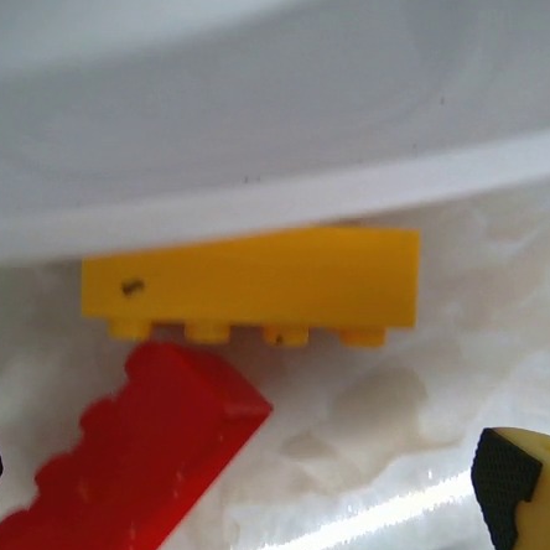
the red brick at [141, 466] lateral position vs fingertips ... 1.9 centimeters to the left
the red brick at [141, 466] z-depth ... 9.9 centimeters
